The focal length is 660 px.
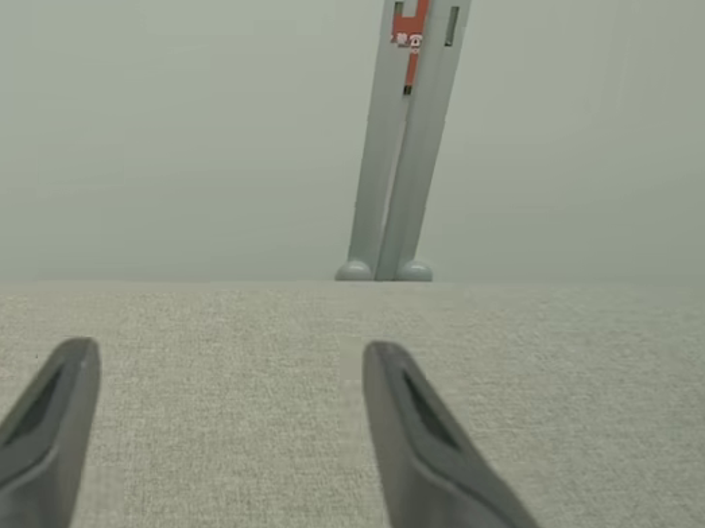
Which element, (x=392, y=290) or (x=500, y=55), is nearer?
(x=392, y=290)

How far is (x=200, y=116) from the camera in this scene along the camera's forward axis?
2.099ft

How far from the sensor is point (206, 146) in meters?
0.65

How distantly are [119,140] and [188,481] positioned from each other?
0.47m

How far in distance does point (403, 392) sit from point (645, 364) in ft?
1.00

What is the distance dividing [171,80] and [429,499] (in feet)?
1.97

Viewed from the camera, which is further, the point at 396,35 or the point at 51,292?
the point at 396,35

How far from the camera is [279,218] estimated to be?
0.70 metres

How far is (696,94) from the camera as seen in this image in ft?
2.46

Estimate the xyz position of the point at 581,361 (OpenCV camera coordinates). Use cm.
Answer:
(11.4, 5.1, 36.0)

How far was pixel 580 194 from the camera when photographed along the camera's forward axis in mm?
774

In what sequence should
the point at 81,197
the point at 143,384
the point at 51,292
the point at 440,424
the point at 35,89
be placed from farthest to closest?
the point at 81,197 → the point at 35,89 → the point at 51,292 → the point at 143,384 → the point at 440,424

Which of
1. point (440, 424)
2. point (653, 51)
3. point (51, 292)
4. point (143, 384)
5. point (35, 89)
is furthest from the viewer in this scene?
point (653, 51)

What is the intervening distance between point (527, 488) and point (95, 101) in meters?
0.52

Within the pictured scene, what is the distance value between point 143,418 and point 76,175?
44.0 cm

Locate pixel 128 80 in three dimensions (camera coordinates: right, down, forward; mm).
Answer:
(-209, -175, 607)

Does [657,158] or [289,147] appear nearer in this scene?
[289,147]

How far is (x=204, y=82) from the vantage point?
0.63 metres

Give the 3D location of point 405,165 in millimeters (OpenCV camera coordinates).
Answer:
(51, -101, 716)

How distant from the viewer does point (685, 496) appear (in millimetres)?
276

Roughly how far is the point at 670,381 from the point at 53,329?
1.025 ft

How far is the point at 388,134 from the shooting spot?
0.70m

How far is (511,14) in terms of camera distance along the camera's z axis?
67.2 centimetres
